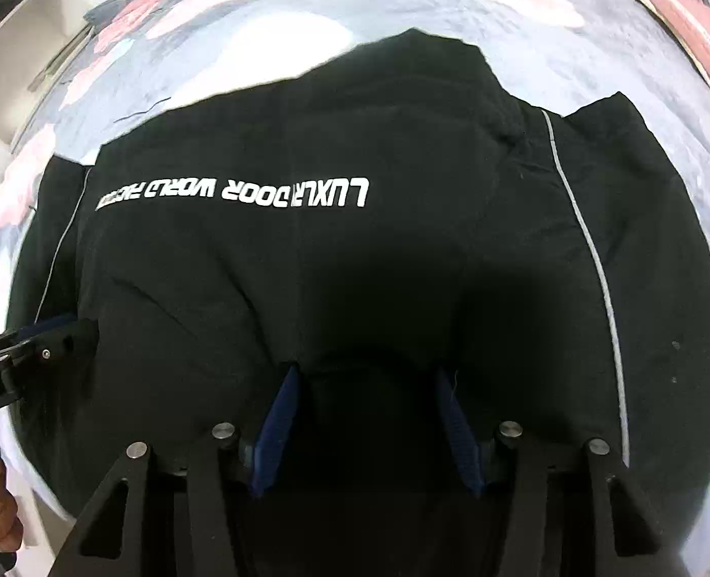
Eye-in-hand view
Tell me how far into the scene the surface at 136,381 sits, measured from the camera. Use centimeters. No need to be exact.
~11 centimeters.
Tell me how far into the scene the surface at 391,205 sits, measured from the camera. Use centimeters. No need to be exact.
~12 centimeters.
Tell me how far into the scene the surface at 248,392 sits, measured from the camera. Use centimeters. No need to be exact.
~11 centimeters.
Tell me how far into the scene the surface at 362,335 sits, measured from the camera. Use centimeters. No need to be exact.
~11 centimeters.
